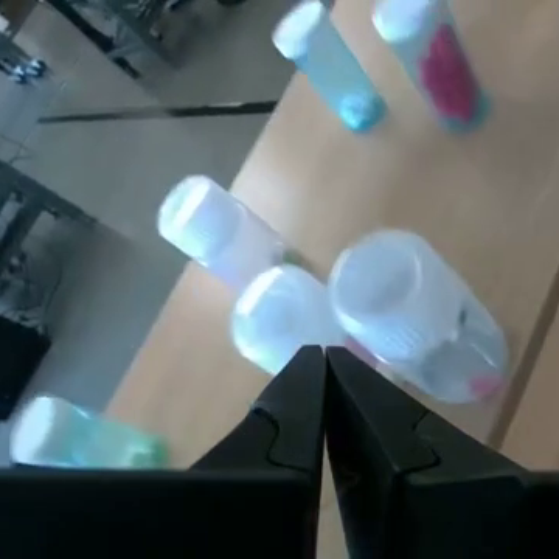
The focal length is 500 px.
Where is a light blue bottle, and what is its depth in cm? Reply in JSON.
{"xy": [308, 41], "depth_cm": 21.5}
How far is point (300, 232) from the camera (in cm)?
24.8
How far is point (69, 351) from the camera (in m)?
2.430
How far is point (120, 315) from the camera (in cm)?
228.7
